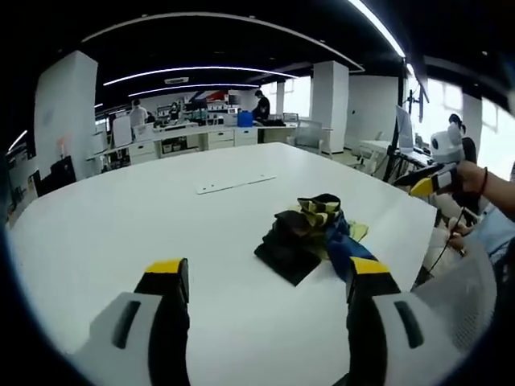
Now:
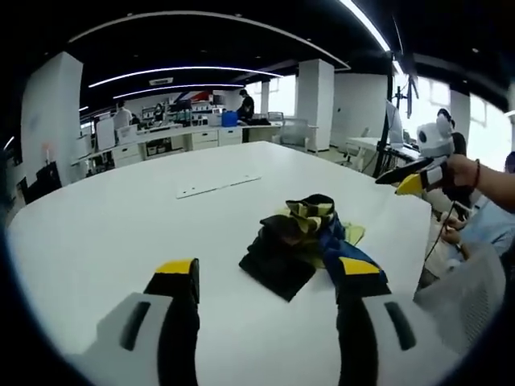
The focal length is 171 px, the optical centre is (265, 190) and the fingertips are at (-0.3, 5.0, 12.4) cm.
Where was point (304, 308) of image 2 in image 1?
[311, 294]
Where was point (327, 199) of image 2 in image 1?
[335, 198]
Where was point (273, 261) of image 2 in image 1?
[284, 250]
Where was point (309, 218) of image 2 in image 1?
[317, 214]
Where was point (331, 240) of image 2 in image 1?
[335, 234]
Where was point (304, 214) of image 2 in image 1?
[313, 210]
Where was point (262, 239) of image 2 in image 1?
[275, 230]
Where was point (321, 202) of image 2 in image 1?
[329, 201]
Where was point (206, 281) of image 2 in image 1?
[219, 270]
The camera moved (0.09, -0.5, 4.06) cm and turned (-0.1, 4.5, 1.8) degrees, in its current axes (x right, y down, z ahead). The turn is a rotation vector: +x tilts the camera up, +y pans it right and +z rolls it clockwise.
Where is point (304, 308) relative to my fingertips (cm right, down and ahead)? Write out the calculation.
Same point in image 1: (311, 294)
Lens distortion: too large to triangulate
Depth: about 18.7 cm
Right of the camera: about 5.3 cm
Down from the camera: about 16.1 cm
From the fingertips = (right, down, depth) - fingertips = (5.3, 16.1, 18.7) - (-0.3, 5.0, 12.4) = (5.6, 11.1, 6.3) cm
Between the fingers? no
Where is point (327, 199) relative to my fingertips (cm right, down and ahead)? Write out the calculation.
Same point in image 1: (335, 198)
Lens distortion: small
With the camera's turn undone = (335, 198) rotated by (0.1, -4.5, -1.8) degrees = (320, 196)
Parallax in x = 320 - 327 = -7 px, too small to triangulate
Depth: about 31.5 cm
Right of the camera: about 12.1 cm
Down from the camera: about 1.7 cm
From the fingertips = (right, down, depth) - fingertips = (12.1, 1.7, 31.5) - (-0.3, 5.0, 12.4) = (12.4, -3.3, 19.1) cm
Between the fingers? no
